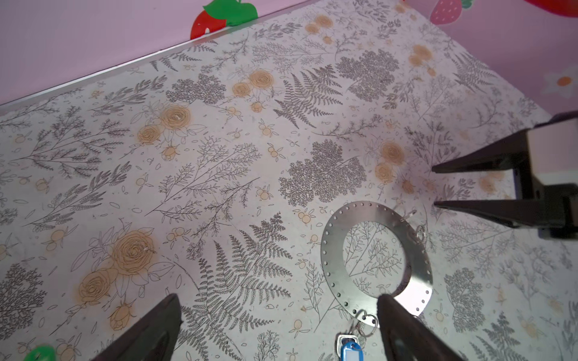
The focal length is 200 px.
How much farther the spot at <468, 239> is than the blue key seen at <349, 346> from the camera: 7.2cm.
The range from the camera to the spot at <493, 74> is 44.3cm.
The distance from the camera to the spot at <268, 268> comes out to 23.0cm.
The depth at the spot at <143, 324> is 7.4cm.
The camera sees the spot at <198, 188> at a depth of 25.2cm.
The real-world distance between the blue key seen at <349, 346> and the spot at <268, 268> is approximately 11.3cm.
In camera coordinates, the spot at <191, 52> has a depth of 33.5cm.
